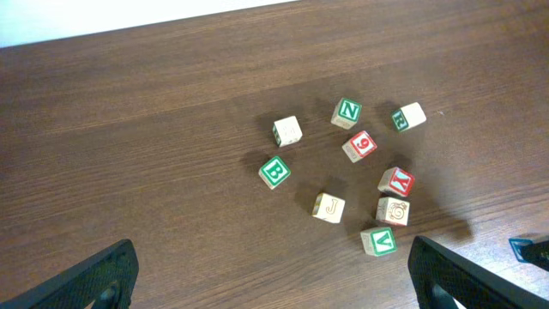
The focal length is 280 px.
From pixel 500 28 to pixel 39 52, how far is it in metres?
0.773

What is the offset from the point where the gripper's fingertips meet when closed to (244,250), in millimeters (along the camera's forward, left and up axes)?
(267, 41, -90)

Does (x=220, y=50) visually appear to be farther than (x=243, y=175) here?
Yes

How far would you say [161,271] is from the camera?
34.5cm

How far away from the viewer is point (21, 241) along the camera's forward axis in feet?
1.104

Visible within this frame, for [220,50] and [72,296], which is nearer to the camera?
[72,296]

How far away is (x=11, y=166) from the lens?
357 mm

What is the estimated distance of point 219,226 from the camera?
0.367 m

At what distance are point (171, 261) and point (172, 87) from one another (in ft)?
0.791

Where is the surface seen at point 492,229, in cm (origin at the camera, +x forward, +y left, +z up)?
(40.6, -32.0, -11.0)

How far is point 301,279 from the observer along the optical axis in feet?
1.182

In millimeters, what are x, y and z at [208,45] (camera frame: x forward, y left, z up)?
(433, 105, 170)

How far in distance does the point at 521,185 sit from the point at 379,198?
23.9 cm

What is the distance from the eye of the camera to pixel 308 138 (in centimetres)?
41.2

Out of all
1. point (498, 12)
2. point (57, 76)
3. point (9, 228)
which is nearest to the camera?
point (9, 228)

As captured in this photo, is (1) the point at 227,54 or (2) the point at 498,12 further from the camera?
(2) the point at 498,12

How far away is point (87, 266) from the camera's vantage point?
2.83 inches

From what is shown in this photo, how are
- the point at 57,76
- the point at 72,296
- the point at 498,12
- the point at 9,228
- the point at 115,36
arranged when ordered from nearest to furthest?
the point at 72,296
the point at 9,228
the point at 57,76
the point at 115,36
the point at 498,12

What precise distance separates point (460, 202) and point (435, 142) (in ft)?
0.321

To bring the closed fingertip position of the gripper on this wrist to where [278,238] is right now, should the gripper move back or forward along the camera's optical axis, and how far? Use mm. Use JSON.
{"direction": "forward", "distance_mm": 276}

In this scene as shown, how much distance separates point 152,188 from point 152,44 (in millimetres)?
222

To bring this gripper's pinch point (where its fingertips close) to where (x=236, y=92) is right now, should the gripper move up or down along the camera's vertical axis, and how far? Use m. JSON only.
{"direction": "up", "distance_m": 0.128}

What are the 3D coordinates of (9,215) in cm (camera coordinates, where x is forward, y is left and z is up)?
(34.2, 33.2, -7.6)

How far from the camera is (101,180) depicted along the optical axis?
365 millimetres

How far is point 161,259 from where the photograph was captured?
0.349m

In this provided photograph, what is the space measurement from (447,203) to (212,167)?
34.7cm

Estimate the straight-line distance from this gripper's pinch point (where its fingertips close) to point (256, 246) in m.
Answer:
0.284
